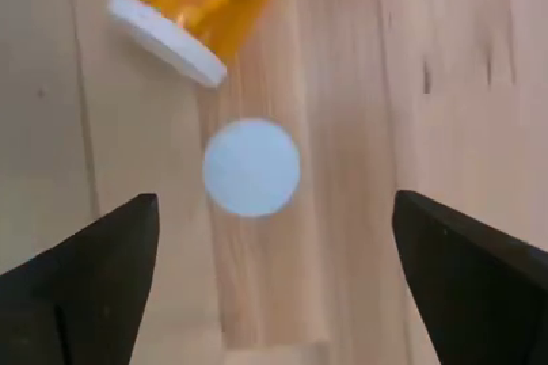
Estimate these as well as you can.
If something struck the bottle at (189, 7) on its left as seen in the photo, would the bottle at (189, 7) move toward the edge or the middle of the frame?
the middle
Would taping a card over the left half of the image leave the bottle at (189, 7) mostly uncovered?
no
